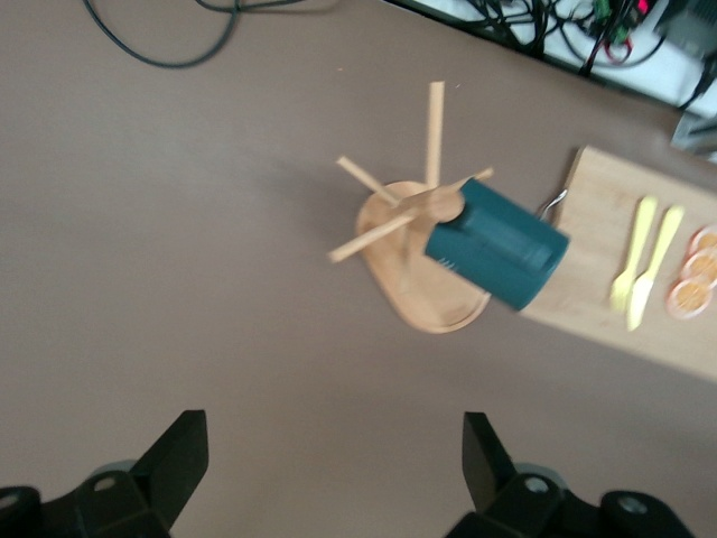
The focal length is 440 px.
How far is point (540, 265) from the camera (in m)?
0.33
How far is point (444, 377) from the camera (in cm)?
61.5
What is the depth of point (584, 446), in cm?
64.0
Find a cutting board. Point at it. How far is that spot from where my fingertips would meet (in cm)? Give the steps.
Where the fingertips would meet: at (334, 438), depth ≈ 16.4 cm
Cutting board: at (606, 185), depth ≈ 58.0 cm
Ahead = object depth - fingertip depth = 58.0 - 16.4 = 41.6 cm
Right of the fingertips ≈ 33.9 cm
Down from the fingertips ≈ -18.1 cm
Total distance = sqrt(ahead^2 + right^2 + down^2) = sqrt(41.6^2 + 33.9^2 + (-18.1)^2) = 56.6 cm
